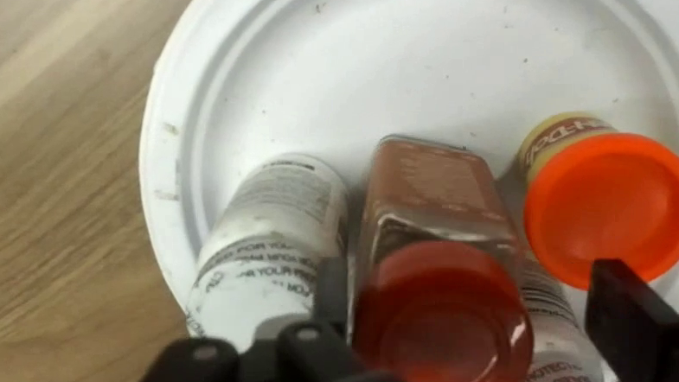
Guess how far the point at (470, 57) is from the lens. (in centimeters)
Maybe 22.7cm.

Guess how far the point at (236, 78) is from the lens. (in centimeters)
Maybe 22.8cm.

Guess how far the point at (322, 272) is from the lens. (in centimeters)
Maybe 14.9cm.

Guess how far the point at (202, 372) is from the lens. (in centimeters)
Maybe 10.8cm.

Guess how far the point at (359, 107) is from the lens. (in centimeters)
Maybe 23.7cm.

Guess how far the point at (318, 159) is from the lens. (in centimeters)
Maybe 24.7cm.

